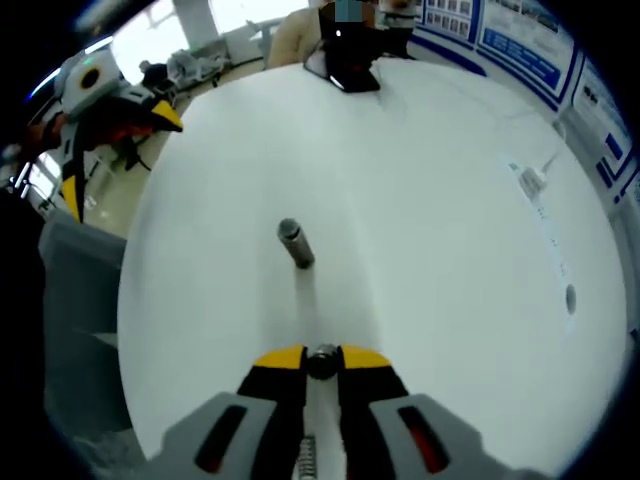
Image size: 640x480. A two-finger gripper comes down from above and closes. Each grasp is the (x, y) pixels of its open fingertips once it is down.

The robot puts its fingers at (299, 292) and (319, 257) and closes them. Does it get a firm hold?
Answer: No

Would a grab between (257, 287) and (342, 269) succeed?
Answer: No

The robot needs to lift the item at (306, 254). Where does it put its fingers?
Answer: [[274, 260], [321, 237]]

